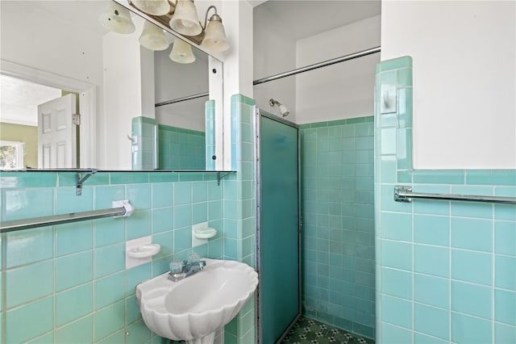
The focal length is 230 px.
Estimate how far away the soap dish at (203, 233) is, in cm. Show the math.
Edges: (193, 232), (217, 232)
Physical span ~ 12.7 cm
Apparent span = 217 - 193 = 24 px
Distance from the camera = focal length * physical span / apparent span = 230 * 12.7 / 24 = 121.7 cm
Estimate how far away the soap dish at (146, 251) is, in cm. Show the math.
Edges: (127, 254), (161, 247)
Physical span ~ 14.4 cm
Apparent span = sqrt((161 - 127)**2 + (254 - 247)**2) = 35 px
Distance from the camera = focal length * physical span / apparent span = 230 * 14.4 / 35 = 94.6 cm
